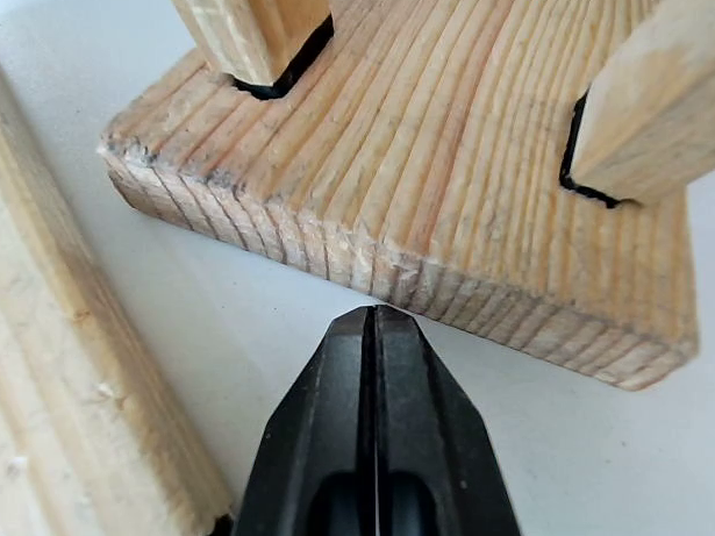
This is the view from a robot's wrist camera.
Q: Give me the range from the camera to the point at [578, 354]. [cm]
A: 8.9 centimetres
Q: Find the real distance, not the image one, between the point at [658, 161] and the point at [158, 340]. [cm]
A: 12.8 centimetres
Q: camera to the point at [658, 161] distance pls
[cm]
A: 7.8 centimetres
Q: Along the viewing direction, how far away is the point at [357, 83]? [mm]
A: 112 millimetres
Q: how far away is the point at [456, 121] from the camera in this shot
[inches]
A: 4.2 inches
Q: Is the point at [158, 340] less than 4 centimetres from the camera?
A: no
